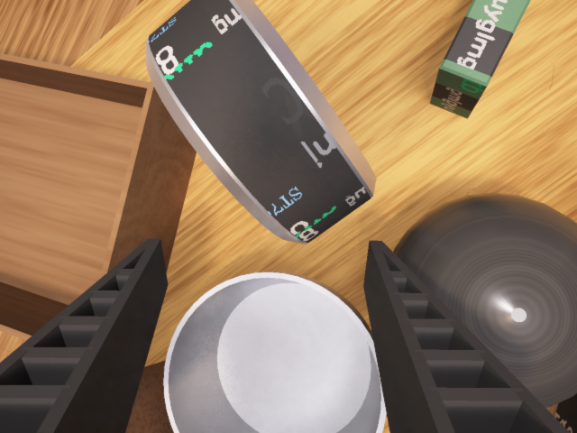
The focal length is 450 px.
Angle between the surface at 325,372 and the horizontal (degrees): 0
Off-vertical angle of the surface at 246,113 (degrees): 75
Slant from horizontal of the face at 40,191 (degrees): 0
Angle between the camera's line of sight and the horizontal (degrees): 77
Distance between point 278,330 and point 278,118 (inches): 4.2
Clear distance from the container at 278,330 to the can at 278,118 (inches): 0.5
